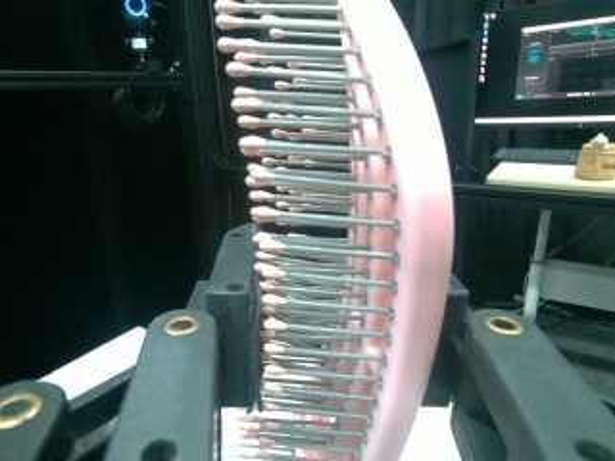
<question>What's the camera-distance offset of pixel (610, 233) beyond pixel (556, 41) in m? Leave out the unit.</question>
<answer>0.29</answer>
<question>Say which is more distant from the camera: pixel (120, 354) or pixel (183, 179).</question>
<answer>pixel (183, 179)</answer>
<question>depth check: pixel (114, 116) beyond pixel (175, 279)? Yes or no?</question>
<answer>No</answer>
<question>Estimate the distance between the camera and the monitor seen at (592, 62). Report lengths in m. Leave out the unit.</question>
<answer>1.24</answer>
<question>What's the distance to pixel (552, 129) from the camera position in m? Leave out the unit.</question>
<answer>1.38</answer>
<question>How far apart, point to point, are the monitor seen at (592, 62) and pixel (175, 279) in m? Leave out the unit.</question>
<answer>1.46</answer>
